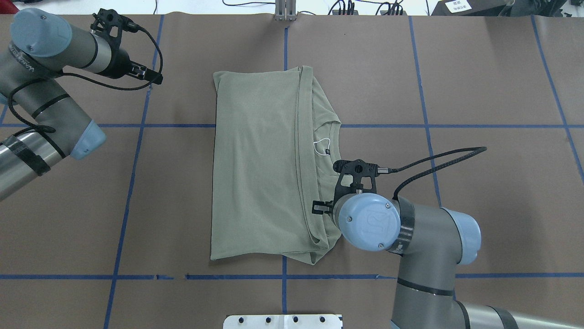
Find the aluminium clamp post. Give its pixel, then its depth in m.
(285, 9), 0.990 m
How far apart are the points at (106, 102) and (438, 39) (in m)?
1.031
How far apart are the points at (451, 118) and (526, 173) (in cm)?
24.1
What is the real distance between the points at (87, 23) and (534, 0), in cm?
153.9
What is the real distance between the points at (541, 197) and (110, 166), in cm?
114.0
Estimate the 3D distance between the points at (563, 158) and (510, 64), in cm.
31.9
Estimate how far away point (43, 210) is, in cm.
80.3
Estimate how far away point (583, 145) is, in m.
0.890
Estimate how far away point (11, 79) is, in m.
0.552
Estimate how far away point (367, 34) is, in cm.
101.8
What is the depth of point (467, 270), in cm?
76.6
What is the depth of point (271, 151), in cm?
86.0
